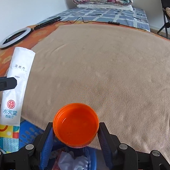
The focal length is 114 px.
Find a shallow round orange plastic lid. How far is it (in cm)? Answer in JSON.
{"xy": [76, 125], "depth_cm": 11.4}
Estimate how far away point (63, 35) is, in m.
0.464
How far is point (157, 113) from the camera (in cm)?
19.2
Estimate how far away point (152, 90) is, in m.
0.226
